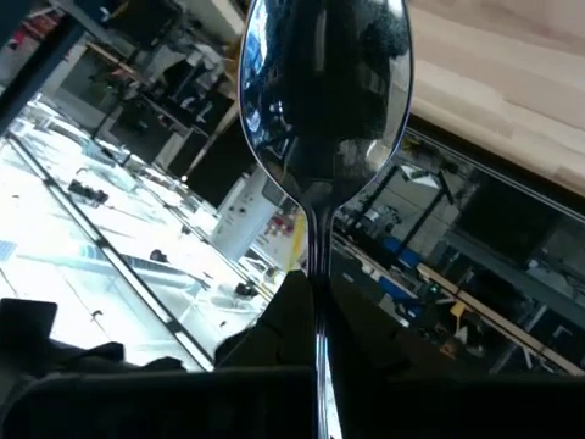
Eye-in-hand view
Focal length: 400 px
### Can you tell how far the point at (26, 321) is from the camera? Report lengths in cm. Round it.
21

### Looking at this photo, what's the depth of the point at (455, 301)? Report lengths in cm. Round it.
304

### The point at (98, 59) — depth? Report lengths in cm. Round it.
407

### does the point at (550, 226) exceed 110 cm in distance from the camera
Yes.

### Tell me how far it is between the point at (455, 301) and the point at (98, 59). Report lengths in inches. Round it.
163

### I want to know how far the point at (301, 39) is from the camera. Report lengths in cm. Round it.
9

